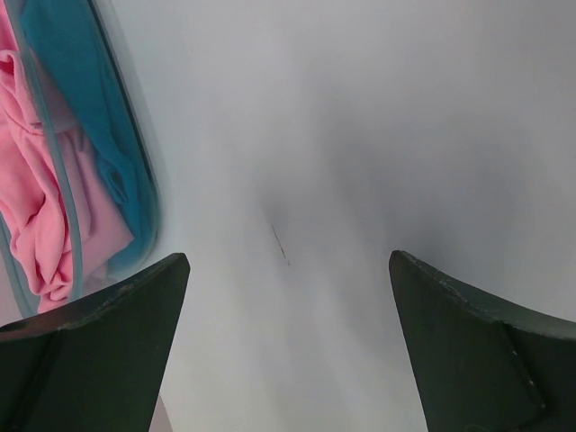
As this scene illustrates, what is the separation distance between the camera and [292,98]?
0.181 metres

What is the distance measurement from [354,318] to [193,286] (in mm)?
147

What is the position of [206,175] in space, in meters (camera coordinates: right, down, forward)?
(-0.058, -0.029, 0.241)

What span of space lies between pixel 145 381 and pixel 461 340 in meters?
0.092

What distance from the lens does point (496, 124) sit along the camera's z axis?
12.3 centimetres

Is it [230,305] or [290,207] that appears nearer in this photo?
[290,207]

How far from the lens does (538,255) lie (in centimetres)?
12.1

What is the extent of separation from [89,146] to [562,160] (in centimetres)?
28.1

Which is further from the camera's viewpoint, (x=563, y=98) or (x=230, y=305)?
(x=230, y=305)

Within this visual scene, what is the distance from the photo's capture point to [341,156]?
0.167m

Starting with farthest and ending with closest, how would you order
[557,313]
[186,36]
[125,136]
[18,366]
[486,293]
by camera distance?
[125,136]
[186,36]
[557,313]
[486,293]
[18,366]

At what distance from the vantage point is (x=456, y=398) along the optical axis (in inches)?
3.59

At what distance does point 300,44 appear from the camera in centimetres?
17.2

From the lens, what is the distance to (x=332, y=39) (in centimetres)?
16.0

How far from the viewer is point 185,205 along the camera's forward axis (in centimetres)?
26.5

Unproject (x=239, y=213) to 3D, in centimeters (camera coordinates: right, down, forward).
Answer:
(-3.3, -0.3, 22.4)

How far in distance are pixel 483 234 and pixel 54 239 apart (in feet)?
0.959
